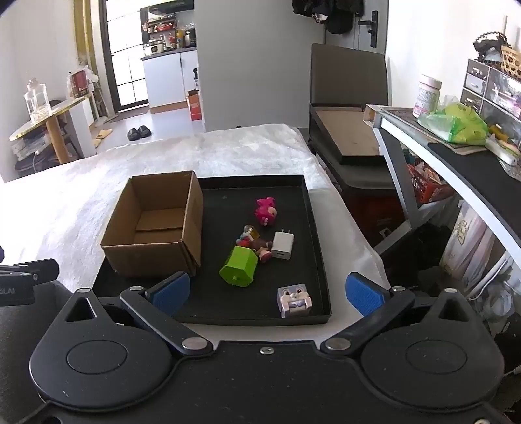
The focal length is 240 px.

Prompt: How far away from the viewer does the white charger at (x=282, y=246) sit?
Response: 17.1 inches

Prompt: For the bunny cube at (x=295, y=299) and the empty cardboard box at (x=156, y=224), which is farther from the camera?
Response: the empty cardboard box

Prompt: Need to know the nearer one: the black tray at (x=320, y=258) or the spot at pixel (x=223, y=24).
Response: the black tray at (x=320, y=258)

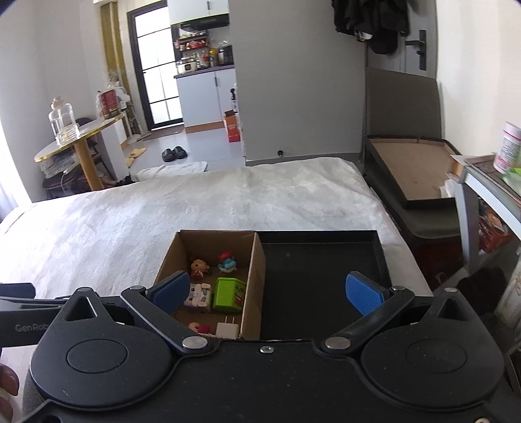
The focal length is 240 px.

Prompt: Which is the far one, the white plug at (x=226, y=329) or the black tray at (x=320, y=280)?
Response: the black tray

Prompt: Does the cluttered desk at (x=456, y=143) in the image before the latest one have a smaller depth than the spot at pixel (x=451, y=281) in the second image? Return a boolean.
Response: true

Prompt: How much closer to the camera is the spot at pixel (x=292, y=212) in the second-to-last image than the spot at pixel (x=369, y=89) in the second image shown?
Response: 8.7 inches

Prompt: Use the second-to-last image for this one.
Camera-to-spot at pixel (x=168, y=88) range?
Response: 95.6 inches

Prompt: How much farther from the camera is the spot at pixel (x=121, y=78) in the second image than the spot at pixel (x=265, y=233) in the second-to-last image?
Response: 77.4 inches

